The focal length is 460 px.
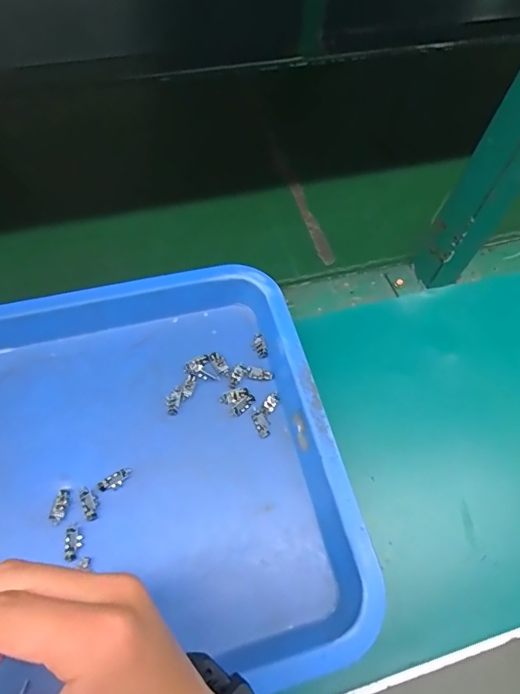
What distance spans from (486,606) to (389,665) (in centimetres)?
9.0

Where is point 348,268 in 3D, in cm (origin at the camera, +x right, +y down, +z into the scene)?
(9.9, -8.8, 51.6)

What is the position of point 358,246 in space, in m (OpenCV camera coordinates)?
(0.113, -0.116, 0.531)

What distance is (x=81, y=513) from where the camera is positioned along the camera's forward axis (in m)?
0.365

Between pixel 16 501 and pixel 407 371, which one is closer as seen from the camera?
pixel 16 501

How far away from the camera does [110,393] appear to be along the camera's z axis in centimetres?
42.0

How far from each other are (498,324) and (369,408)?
17.7 centimetres

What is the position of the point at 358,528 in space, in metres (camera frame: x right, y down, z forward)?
(0.073, 0.136, 0.344)

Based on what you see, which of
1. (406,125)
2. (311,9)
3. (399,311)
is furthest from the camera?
(406,125)

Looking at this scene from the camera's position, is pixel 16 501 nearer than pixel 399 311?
Yes

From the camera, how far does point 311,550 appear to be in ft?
1.209

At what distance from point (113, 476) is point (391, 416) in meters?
0.255

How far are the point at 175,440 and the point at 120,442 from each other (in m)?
0.045

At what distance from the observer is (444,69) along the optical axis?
780 mm

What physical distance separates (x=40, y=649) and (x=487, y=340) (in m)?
0.456

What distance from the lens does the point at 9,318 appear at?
420 mm

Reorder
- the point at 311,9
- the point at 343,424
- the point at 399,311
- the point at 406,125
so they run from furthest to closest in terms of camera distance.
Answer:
the point at 406,125
the point at 311,9
the point at 399,311
the point at 343,424

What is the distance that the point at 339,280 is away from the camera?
0.504 m

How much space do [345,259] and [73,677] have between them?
44.8cm

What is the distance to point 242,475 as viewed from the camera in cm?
39.2

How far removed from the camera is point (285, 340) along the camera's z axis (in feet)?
1.372

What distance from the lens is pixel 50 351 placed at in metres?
0.440

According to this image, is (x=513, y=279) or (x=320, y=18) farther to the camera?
(x=320, y=18)
